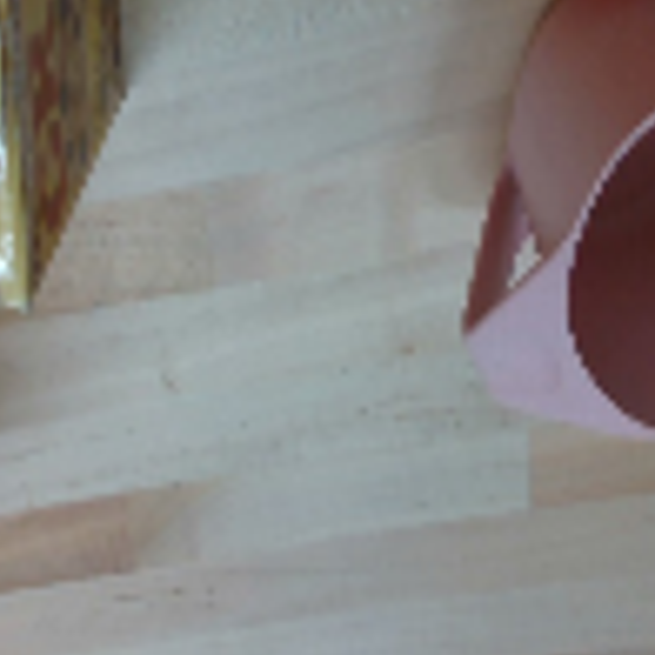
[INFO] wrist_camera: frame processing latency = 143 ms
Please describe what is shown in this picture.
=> A pink cup-like object is partly visible on the right of a pale wooden surface, with the corner of a patterned, gold-edged object at the upper left.
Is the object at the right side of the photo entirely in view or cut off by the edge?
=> Cut off by the edge
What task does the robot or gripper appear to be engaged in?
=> Possibly handling a pink cup
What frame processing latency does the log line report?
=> The reported frame processing latency is 143 ms.
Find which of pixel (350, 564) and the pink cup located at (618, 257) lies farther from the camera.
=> Pixel (350, 564)
